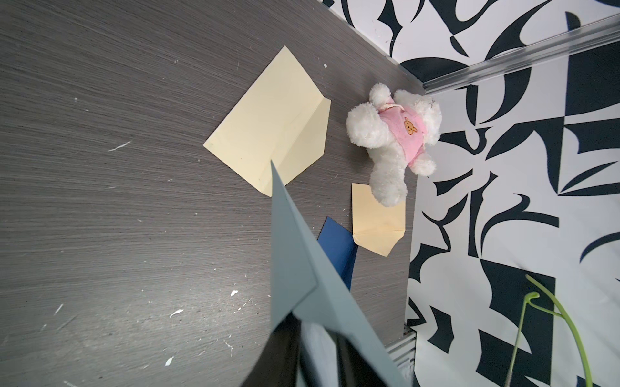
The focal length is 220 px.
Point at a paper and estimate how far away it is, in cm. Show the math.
Position in the image: (274, 126)
Edges: (243, 95), (319, 157)
Size in pixels = sqrt((319 - 243)**2 + (157 - 95)**2) = 98 px
Physical size ~ 15.2 cm
Depth = focal length * physical size / size in pixels = 220 * 15.2 / 98 = 34.1 cm
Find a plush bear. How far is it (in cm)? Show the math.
Position in the image: (392, 126)
Edges: (378, 83), (415, 174)
Size in pixels = sqrt((415 - 378)**2 + (174 - 83)**2) = 98 px
Physical size ~ 20.6 cm
Depth = focal length * physical size / size in pixels = 220 * 20.6 / 98 = 46.2 cm
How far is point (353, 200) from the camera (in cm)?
48.6
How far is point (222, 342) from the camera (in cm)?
33.0
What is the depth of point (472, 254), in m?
0.587
